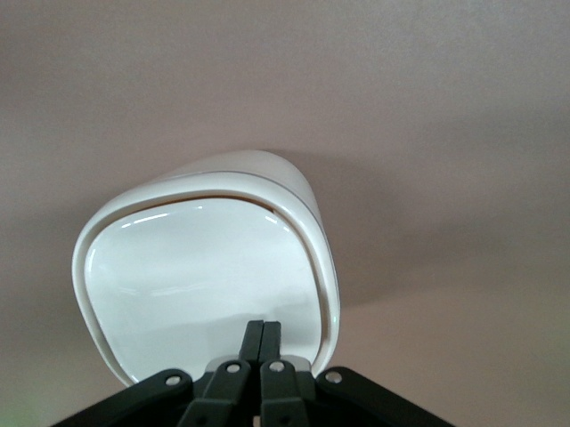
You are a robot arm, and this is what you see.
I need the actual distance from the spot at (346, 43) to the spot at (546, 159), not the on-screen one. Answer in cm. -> about 18.1 cm
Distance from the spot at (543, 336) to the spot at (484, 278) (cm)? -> about 8.9 cm
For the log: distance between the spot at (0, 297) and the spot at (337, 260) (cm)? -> about 32.1 cm
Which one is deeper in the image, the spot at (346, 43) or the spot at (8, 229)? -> the spot at (8, 229)
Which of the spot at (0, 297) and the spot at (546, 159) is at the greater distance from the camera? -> the spot at (0, 297)
